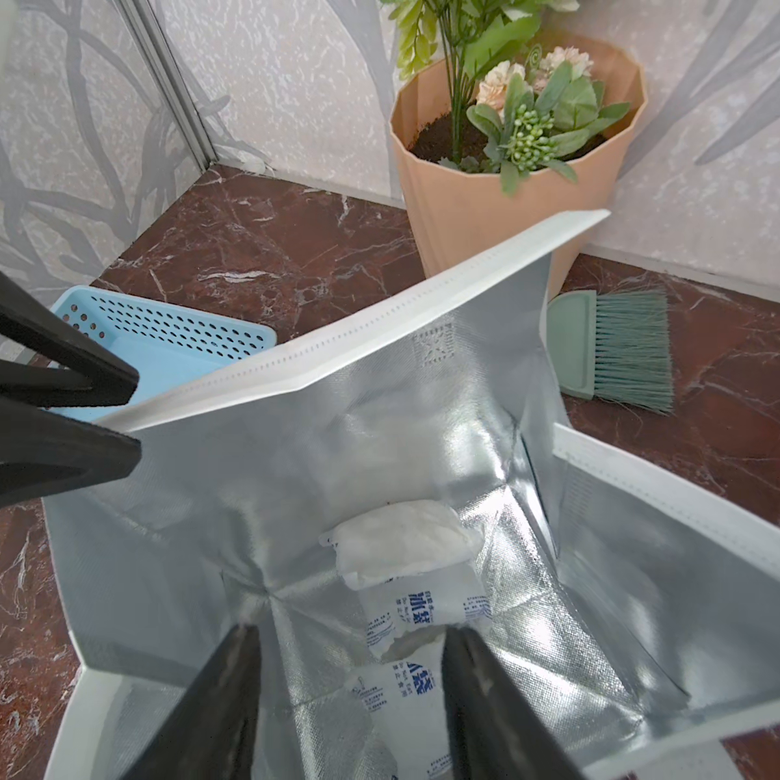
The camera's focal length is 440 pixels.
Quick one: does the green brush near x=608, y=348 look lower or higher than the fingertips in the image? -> In the image, the green brush near x=608, y=348 appears higher than the fingertips.
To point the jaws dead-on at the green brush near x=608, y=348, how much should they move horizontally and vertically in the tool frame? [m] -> Go 0.247 metres right and 0.065 metres down.
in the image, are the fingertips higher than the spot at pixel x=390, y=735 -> Yes.
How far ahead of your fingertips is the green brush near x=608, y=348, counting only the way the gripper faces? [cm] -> Around 33.7 centimetres to go.
